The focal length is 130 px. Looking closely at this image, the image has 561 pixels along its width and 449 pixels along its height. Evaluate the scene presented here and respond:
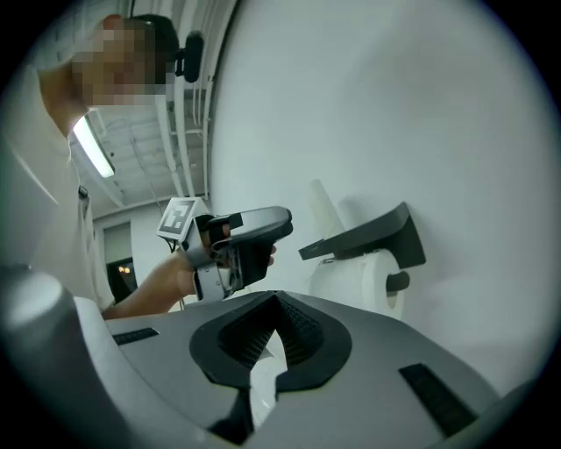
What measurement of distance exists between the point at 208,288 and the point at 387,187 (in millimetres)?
280

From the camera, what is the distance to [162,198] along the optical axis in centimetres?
170.7

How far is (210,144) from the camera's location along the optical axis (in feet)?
4.096

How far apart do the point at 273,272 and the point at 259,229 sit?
43.7cm

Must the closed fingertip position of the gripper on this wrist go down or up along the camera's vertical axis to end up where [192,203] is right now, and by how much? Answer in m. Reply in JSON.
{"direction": "up", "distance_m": 0.081}

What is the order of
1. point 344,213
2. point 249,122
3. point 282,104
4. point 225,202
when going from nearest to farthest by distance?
point 344,213 → point 282,104 → point 249,122 → point 225,202

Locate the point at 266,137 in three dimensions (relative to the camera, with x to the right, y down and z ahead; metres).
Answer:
(-0.041, -0.277, 0.376)

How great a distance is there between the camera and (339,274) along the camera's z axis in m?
0.150

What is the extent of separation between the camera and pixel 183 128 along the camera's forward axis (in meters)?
0.916

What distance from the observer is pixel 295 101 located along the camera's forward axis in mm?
245

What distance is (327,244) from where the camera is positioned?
168 millimetres

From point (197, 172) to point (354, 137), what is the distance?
2152mm

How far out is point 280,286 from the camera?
20.73 inches

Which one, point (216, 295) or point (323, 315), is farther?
point (216, 295)

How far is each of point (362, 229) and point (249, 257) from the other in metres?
0.155

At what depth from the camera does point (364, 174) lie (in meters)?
0.184

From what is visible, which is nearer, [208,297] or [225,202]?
[208,297]

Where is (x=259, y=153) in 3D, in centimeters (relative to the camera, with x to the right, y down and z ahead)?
(-7.1, -25.1, 43.5)

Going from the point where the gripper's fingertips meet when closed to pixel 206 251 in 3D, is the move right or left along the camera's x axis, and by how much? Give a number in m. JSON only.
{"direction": "left", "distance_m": 0.077}

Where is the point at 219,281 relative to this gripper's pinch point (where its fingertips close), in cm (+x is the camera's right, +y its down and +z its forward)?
(-6.6, 1.6, 3.9)

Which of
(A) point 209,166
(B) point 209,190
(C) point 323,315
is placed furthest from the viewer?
(B) point 209,190

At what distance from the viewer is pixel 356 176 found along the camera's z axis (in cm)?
19.7

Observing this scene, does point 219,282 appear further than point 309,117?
No

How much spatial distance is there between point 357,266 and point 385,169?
0.145 metres

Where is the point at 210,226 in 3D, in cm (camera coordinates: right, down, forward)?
(-8.8, 0.3, 15.7)

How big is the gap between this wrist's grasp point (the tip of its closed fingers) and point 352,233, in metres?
0.102

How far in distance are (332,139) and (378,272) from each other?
0.227m
